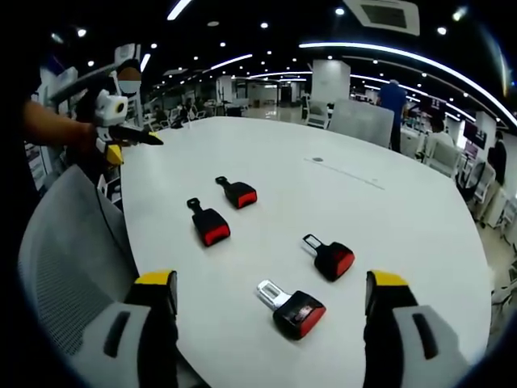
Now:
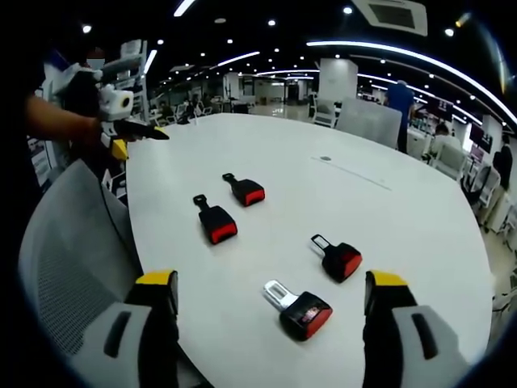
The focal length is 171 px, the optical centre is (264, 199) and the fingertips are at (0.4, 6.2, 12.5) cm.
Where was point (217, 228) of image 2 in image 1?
[211, 230]
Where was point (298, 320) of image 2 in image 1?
[291, 319]
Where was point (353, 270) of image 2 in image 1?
[346, 269]
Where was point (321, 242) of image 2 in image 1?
[313, 241]
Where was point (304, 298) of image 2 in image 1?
[296, 297]
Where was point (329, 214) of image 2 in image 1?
[322, 214]
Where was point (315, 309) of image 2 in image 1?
[308, 307]
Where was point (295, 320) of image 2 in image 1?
[288, 319]
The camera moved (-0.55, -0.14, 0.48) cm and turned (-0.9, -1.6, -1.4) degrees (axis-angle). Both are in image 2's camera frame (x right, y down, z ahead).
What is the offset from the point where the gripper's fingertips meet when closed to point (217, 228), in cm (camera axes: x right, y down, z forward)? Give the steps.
Same point in image 1: (211, 230)
Lens distortion: small
Without the rotation = (211, 230) rotated by (0.9, 1.6, 1.4) degrees = (216, 226)
Disparity in y = 226 - 228 = -2 px, too small to triangulate
Depth by eye: about 25.5 cm
Right of the camera: about -7.2 cm
Down from the camera: about 4.5 cm
From the fingertips = (right, down, depth) - fingertips = (-7.2, 4.5, 25.5) - (0.4, 6.2, 12.5) = (-7.6, -1.7, 13.0) cm
Between the fingers? no
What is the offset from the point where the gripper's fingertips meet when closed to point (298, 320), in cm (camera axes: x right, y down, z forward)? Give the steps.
Same point in image 1: (291, 319)
Lens distortion: too large to triangulate
Depth by eye: about 14.2 cm
Right of the camera: about 3.5 cm
Down from the camera: about 12.5 cm
From the fingertips = (right, down, depth) - fingertips = (3.5, 12.5, 14.2) - (0.4, 6.2, 12.5) = (3.1, 6.3, 1.7) cm
Between the fingers? no
